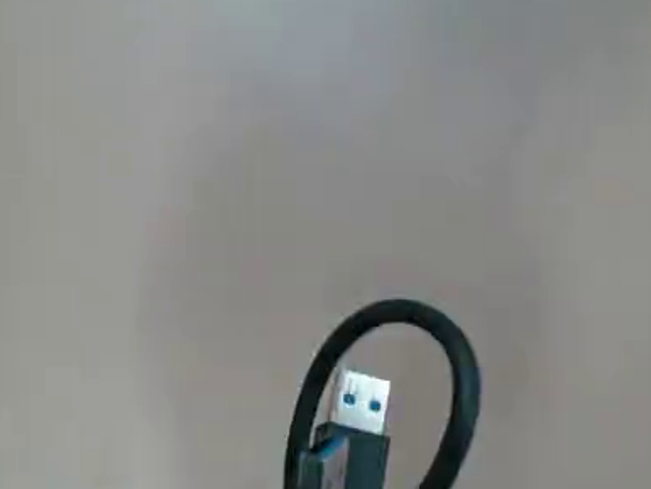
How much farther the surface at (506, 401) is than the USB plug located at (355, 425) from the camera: 256 mm.
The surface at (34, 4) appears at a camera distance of 369 mm.
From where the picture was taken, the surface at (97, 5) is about 367 mm away.
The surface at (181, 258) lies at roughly 382 mm from the camera.
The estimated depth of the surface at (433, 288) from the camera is 376 mm.
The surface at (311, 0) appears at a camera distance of 361 mm.
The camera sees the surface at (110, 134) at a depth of 375 mm.
